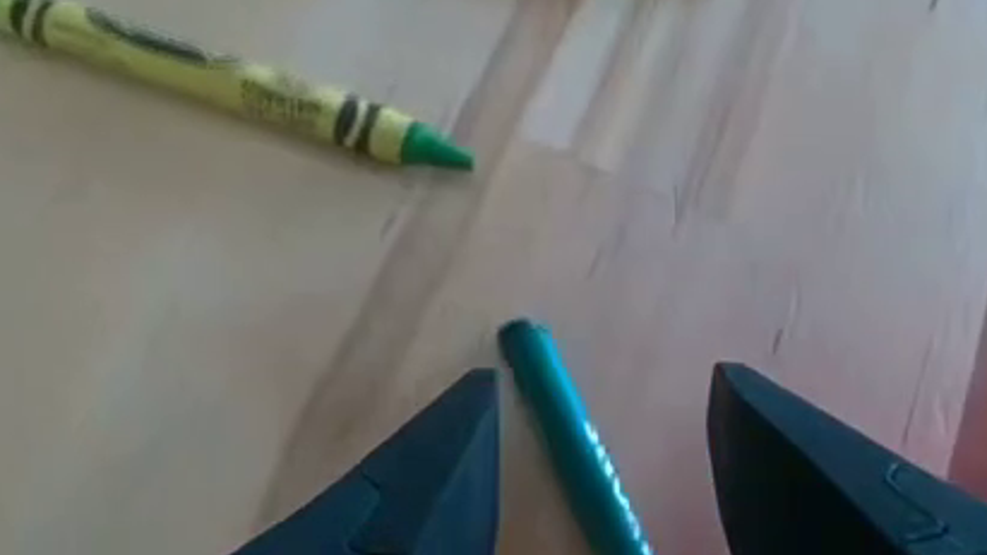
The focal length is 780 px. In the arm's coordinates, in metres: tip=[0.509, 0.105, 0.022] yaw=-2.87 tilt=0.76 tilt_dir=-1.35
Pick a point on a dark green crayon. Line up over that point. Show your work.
Dark green crayon: at (591, 484)
Going straight down, the gripper lands at: (593, 416)
Gap right in the picture ≈ -0.001 m
Gap up in the picture ≈ -0.010 m
Picture right, in the arm's axes = (cos(yaw), sin(yaw)) = (cos(-2.87), sin(-2.87)) = (-0.963, -0.268)
Picture up, in the arm's axes = (-sin(yaw), cos(yaw)) = (0.268, -0.963)
Move = gap right · picture right + gap up · picture up = -0.001 · (-0.963, -0.268) + (-0.010) · (0.268, -0.963) = (-0.002, 0.010) m
Target = tip + move = (0.509, 0.105) + (-0.002, 0.010) = (0.507, 0.115) m
Length of the move = √((-0.002)² + 0.010²) = 0.010 m
Lined up already (within 0.02 m)? 0.010 < 0.02, so yes
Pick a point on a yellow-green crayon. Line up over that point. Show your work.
Yellow-green crayon: at (219, 70)
Going straight down, the gripper lands at: (593, 416)
Gap right in the picture ≈ -0.063 m
Gap up in the picture ≈ 0.057 m
Picture right, in the arm's axes = (cos(yaw), sin(yaw)) = (cos(-2.87), sin(-2.87)) = (-0.963, -0.268)
Picture up, in the arm's axes = (-sin(yaw), cos(yaw)) = (0.268, -0.963)
Move = gap right · picture right + gap up · picture up = -0.063 · (-0.963, -0.268) + 0.057 · (0.268, -0.963) = (0.076, -0.038) m
Target = tip + move = (0.509, 0.105) + (0.076, -0.038) = (0.585, 0.067) m
Length of the move = √(0.076² + (-0.038)²) = 0.085 m
Lined up already (within 0.02 m)? 0.085 ≥ 0.02, so no
